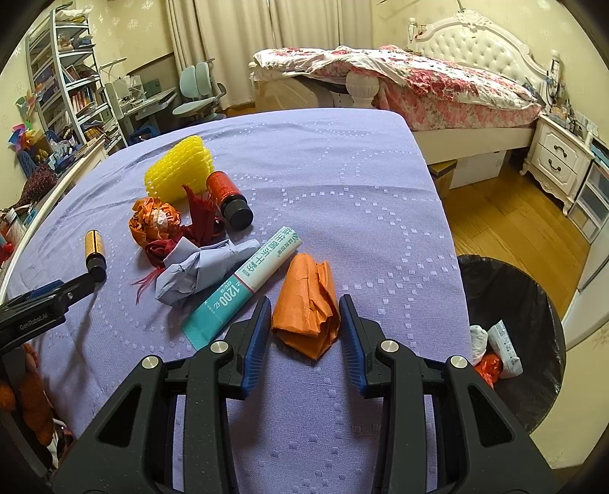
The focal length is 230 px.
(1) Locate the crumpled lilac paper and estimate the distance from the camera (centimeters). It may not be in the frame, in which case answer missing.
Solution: (198, 270), 12.4 centimeters
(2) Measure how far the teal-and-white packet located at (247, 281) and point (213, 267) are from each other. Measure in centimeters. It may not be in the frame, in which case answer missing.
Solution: 2.3 centimeters.
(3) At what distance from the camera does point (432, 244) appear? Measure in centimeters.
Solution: 14.1 centimeters.
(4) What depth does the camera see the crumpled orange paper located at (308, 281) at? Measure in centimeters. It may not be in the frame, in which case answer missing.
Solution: 11.8 centimeters.
